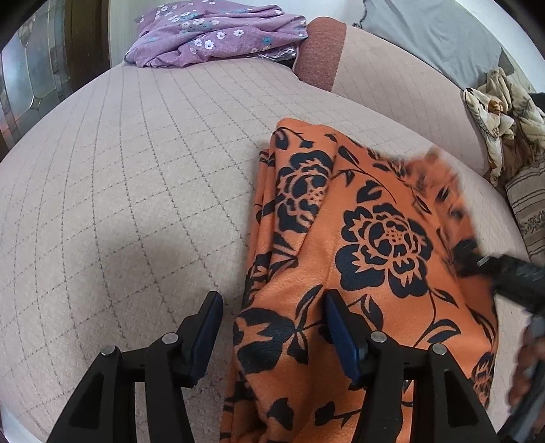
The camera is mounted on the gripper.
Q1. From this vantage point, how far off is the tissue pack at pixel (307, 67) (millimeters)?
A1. No tissue pack visible.

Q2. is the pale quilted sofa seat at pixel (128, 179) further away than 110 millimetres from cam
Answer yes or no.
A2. Yes.

